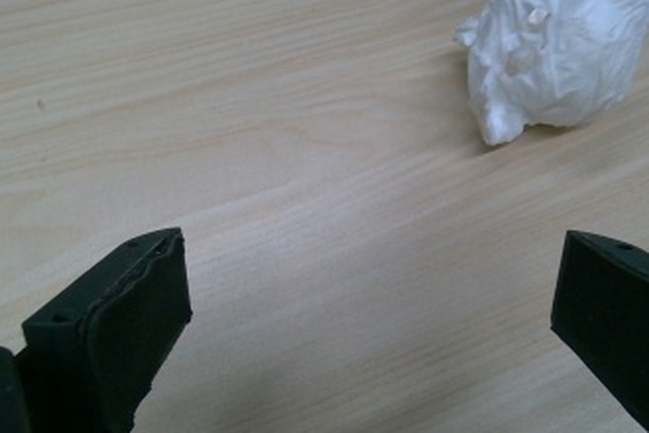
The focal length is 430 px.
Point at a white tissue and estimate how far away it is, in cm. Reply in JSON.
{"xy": [553, 42], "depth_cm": 12.9}
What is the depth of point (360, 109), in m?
0.17
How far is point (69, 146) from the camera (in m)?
0.16
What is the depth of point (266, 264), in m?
0.14
